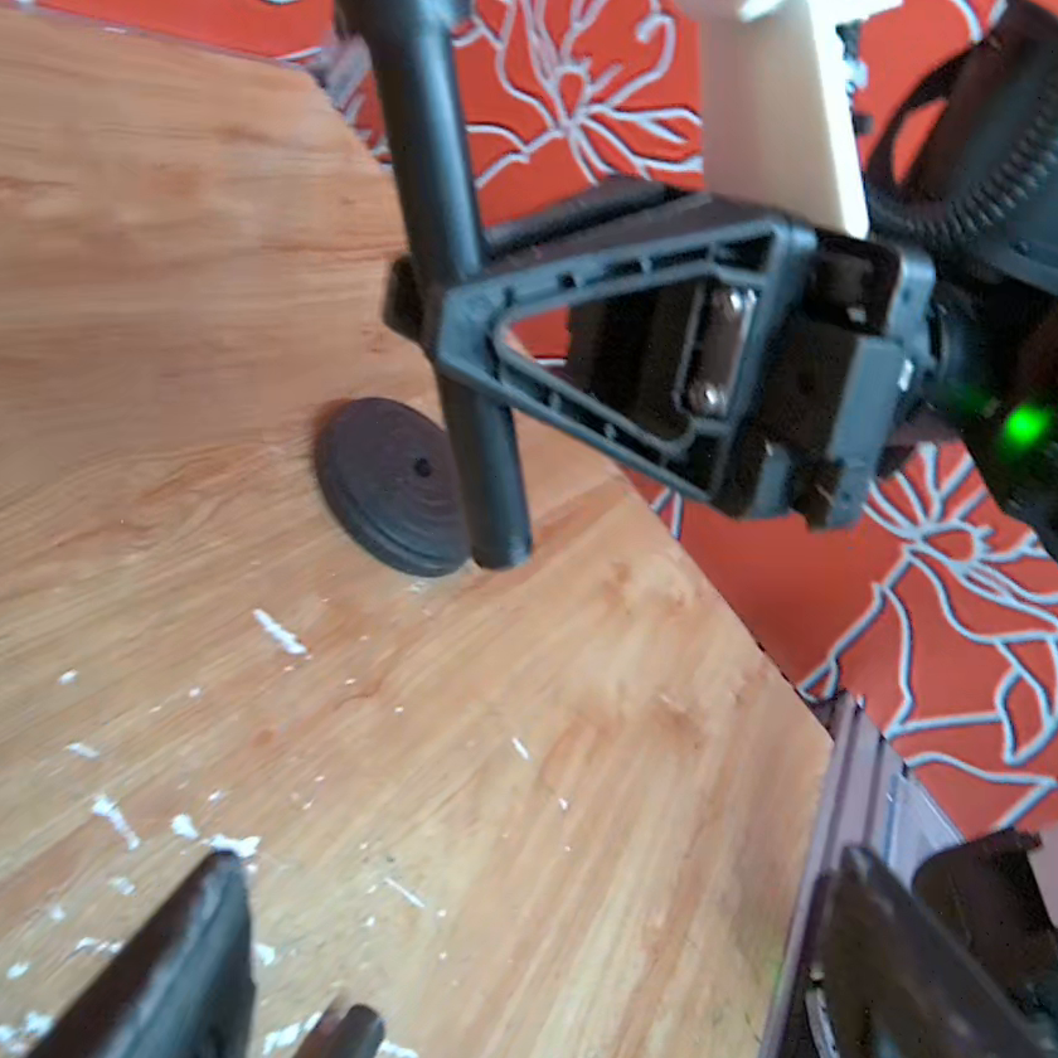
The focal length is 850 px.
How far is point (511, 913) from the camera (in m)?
0.38
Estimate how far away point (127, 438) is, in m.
0.39
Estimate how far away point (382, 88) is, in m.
0.17
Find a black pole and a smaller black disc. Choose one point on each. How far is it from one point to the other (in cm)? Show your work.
Black pole: at (428, 110), depth ≈ 17.2 cm
Smaller black disc: at (393, 491), depth ≈ 46.4 cm
Offset across the image ≈ 11.4 cm
Depth offset = 46.4 − 17.2 = 29.2 cm
Straight-line distance = √(offset across the image² + depth offset²) = √(11.4² + 29.2²) = 31.3 cm
